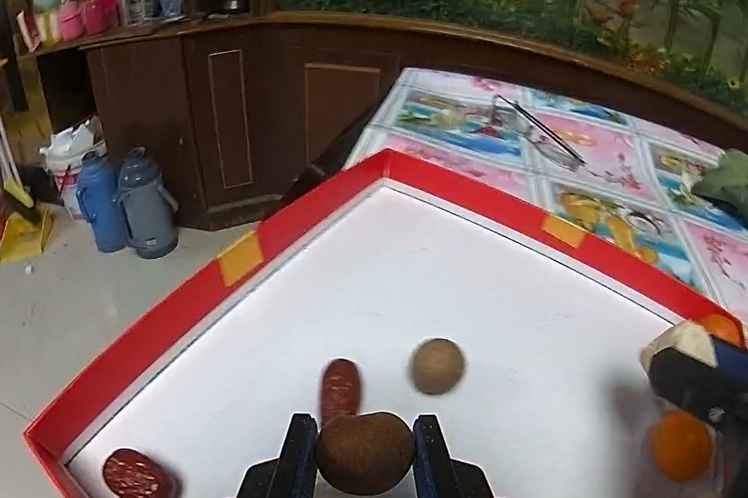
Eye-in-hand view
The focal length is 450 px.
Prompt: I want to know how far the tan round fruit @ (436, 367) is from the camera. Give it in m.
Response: ~0.161m

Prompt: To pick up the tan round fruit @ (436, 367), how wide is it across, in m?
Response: ~0.022m

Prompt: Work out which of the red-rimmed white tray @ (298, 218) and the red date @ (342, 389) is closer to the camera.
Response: the red date

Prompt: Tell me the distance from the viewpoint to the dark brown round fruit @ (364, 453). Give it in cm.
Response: ~10.4cm

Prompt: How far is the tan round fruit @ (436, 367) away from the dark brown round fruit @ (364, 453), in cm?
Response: ~6.4cm

